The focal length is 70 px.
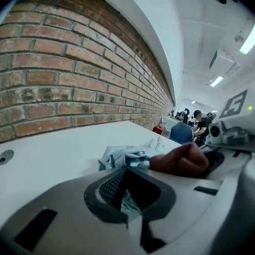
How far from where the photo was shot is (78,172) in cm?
17.1

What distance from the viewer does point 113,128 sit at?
47.2 cm

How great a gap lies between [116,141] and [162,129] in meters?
1.419

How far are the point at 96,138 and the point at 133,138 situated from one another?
197 mm

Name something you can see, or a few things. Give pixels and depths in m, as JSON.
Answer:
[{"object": "red brick wall", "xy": [67, 74], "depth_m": 0.176}]

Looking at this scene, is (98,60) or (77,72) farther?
(98,60)

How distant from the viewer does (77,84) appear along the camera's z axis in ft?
0.721

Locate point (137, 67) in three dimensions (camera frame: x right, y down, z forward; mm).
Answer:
(70, -408, 425)

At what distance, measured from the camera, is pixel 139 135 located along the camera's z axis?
1.579 feet

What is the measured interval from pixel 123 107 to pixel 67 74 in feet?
1.183

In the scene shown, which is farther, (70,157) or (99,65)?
(99,65)

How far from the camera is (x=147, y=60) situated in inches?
18.35

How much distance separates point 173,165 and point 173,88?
1666 mm

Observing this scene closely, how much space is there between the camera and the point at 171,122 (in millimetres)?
1629

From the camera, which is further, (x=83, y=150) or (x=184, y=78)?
(x=184, y=78)

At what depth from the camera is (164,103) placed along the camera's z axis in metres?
1.495

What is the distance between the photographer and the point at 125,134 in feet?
1.449

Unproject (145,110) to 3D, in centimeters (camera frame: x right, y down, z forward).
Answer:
(20.2, -19.1, 81.3)
